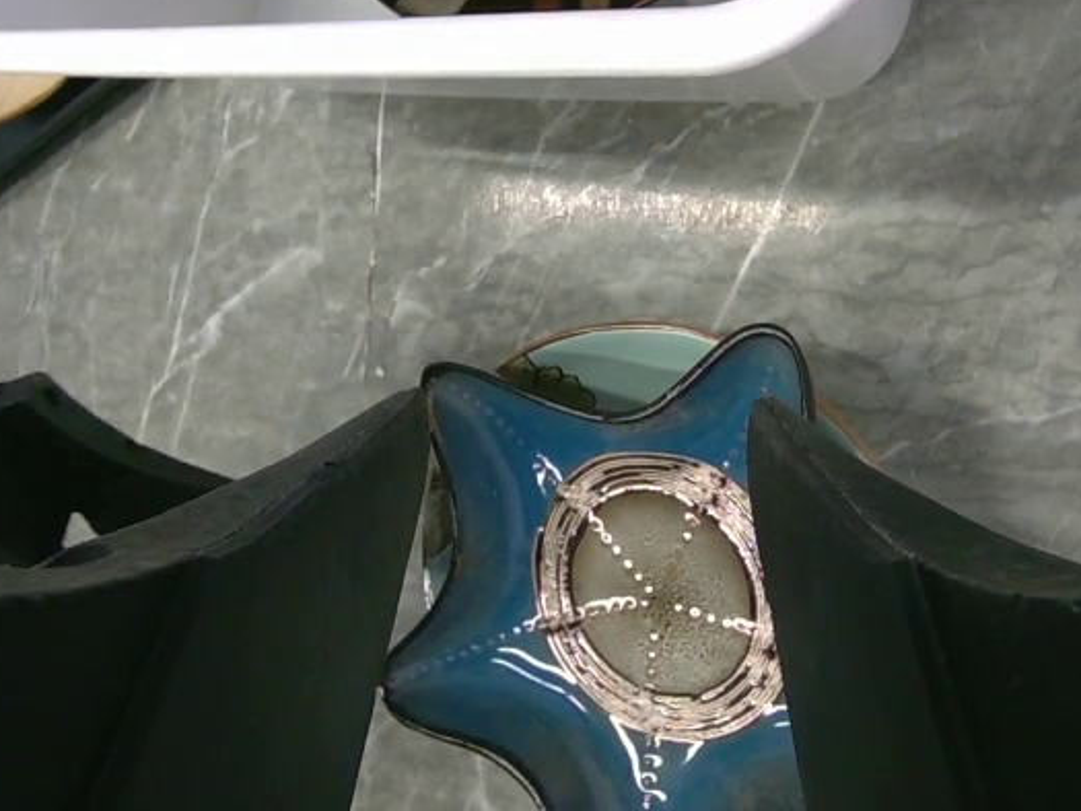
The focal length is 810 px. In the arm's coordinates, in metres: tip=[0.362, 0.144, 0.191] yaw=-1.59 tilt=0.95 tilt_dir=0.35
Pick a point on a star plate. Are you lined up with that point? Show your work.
Star plate: at (657, 606)
Spot straight below the gripper: (754, 369)
Offset right in the picture ≈ -0.044 m
Offset up in the picture ≈ -0.089 m
Picture right, in the arm's axes = (cos(yaw), sin(yaw)) = (cos(-1.59), sin(-1.59)) = (-0.019, -1.000)
Picture up, in the arm's axes = (-sin(yaw), cos(yaw)) = (1.000, -0.019)
Move = offset right × picture right + offset up × picture up = -0.044 × (-0.019, -1.000) + (-0.089) × (1.000, -0.019) = (-0.088, 0.046) m
Target = tip + move = (0.362, 0.144) + (-0.088, 0.046) = (0.274, 0.190) m
Distance to move = √((-0.088)² + 0.046²) = 0.099 m
Lined up (within 0.02 m)? 0.099 ≥ 0.02, so no
